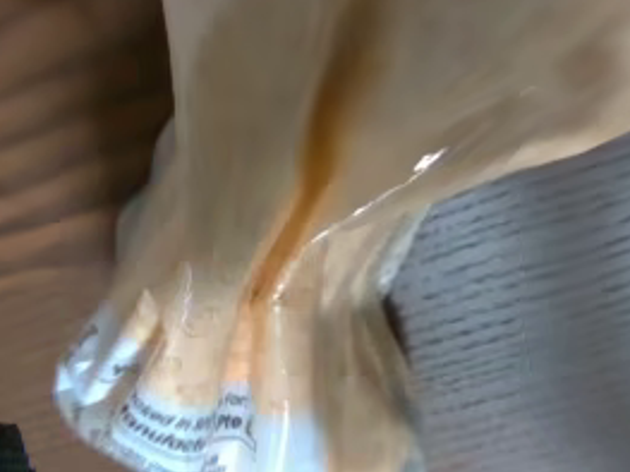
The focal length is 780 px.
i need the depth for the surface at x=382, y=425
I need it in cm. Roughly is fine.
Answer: approx. 16 cm
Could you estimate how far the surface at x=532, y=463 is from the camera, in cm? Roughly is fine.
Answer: approx. 21 cm
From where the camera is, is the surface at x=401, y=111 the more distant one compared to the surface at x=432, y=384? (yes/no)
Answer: no
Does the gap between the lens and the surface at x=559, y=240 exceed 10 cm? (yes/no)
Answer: yes
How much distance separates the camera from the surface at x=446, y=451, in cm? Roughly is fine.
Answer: approx. 21 cm
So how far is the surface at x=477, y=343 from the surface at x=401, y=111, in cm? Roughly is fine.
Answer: approx. 9 cm
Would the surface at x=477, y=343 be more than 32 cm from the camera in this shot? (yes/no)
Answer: no
